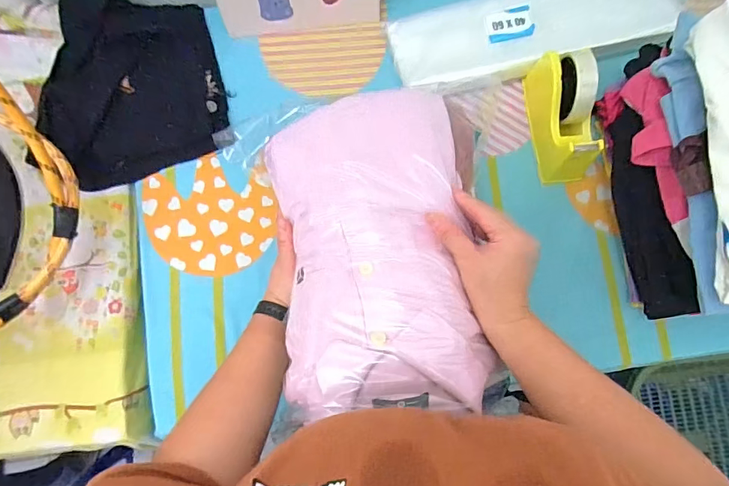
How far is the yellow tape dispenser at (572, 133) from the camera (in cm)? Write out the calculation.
Endpoints: (557, 52), (569, 182)
Real size ≈ 17.1 cm
Apparent size = √((569 − 557)² + (182 − 52)²) = 131 px
Focal length ≈ 430 px
Distance = focal length × real size / apparent size = 430 × 17.1 / 131 = 56.1 cm
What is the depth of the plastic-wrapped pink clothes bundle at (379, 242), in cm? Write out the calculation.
Endpoints: (374, 91), (400, 407)
Real size ≈ 30.5 cm
Apparent size = √((400 − 374)² + (407 − 91)²) = 317 px
Distance = focal length × real size / apparent size = 430 × 30.5 / 317 = 41.4 cm
